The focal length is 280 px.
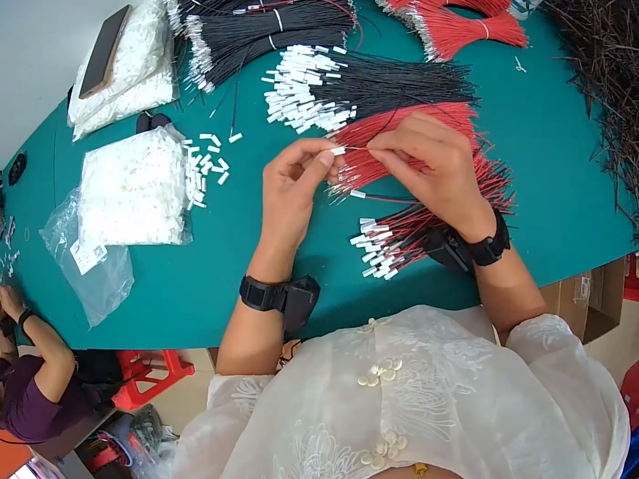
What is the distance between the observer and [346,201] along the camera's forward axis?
1.171 ft

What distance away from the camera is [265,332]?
0.320 m

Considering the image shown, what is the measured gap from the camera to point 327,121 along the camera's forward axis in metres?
0.346

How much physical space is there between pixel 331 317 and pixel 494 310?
219 mm

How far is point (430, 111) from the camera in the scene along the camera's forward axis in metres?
0.333

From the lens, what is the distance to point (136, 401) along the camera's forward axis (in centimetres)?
81.2

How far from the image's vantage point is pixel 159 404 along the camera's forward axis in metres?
1.294

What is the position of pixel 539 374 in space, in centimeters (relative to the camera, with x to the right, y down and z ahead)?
(19.8, 11.6, 17.1)

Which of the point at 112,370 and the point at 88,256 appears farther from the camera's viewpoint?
the point at 112,370

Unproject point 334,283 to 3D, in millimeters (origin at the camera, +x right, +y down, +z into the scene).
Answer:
(20, 58, 365)

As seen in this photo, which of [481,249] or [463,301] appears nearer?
[481,249]

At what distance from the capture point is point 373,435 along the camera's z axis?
179 mm

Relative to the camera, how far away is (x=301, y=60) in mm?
334

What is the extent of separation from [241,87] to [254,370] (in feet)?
1.282

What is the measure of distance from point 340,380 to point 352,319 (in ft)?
0.441

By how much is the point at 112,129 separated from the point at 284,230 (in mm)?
396

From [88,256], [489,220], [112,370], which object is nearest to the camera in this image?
[489,220]

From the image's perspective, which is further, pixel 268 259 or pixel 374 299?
pixel 374 299

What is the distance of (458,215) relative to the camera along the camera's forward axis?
0.242 m

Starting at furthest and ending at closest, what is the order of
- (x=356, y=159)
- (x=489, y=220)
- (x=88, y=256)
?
(x=88, y=256) > (x=356, y=159) > (x=489, y=220)

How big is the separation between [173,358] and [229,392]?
1043 millimetres

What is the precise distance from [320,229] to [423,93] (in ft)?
0.781

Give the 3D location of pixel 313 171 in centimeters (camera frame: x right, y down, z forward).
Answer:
(-0.6, -6.6, 26.6)
